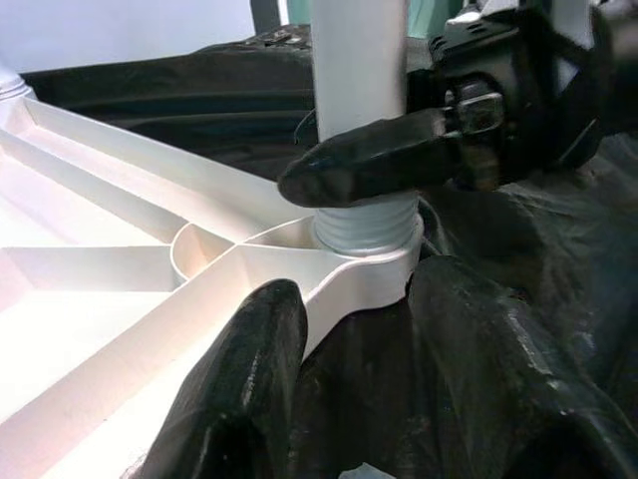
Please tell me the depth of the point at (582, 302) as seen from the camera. 17.4 cm
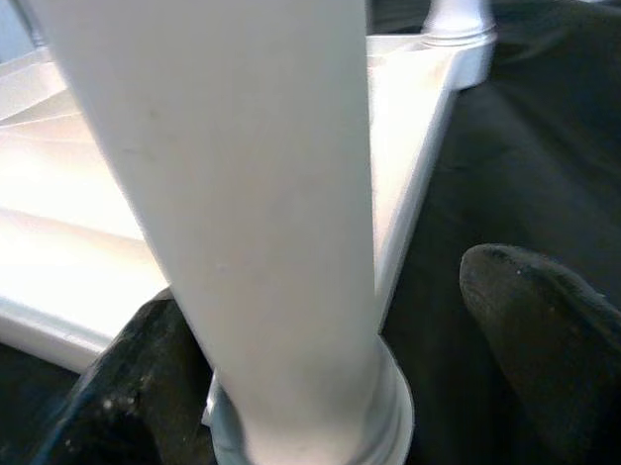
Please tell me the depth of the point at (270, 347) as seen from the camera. 6.5 cm
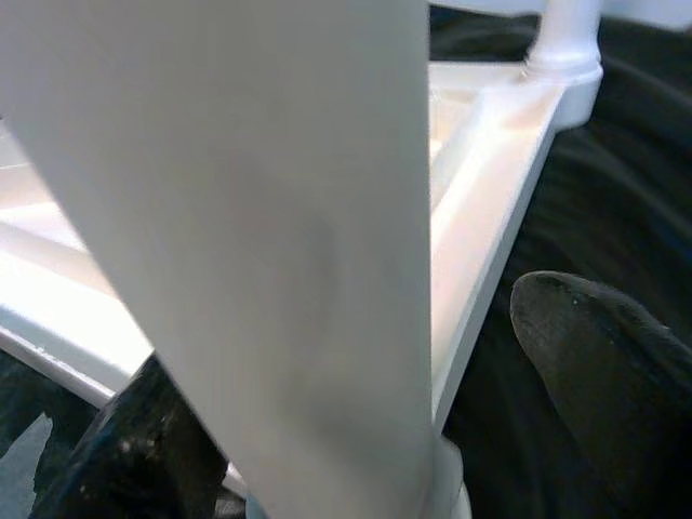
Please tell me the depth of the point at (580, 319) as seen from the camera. 7.5 cm
